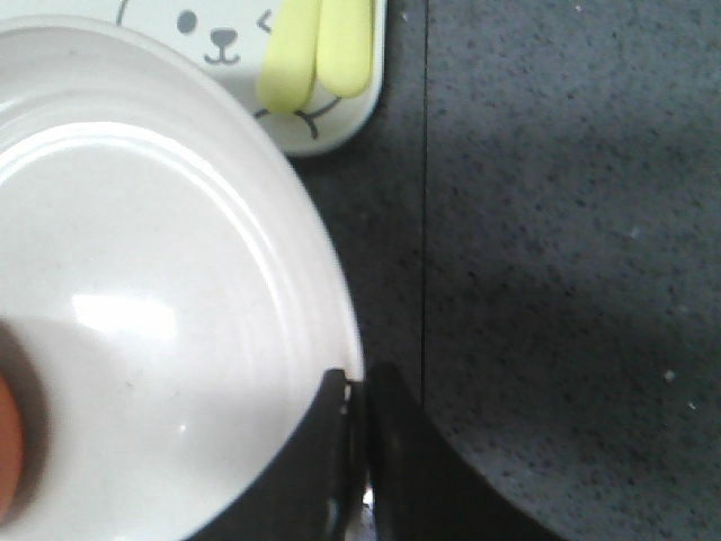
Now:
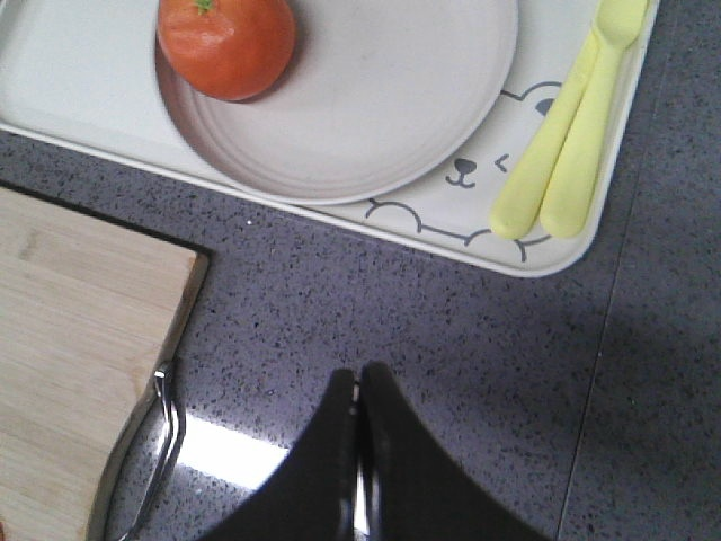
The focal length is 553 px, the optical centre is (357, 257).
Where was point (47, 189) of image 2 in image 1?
out of view
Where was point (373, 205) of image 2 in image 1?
hidden
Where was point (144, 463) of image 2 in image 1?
out of view
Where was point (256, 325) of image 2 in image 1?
hidden
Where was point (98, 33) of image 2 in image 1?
out of view
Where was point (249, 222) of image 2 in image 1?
out of view
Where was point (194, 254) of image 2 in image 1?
out of view
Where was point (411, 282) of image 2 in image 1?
hidden
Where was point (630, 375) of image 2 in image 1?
[468, 242]
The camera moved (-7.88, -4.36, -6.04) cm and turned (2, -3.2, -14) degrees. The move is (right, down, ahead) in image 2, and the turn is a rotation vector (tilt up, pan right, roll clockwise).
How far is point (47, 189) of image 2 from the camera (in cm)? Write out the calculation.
Match in image 1: out of view, so can't triangulate
Depth by eye ≈ 33.6 cm
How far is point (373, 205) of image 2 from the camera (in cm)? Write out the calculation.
Match in image 1: hidden, so can't triangulate
Depth by eye ≈ 30.4 cm
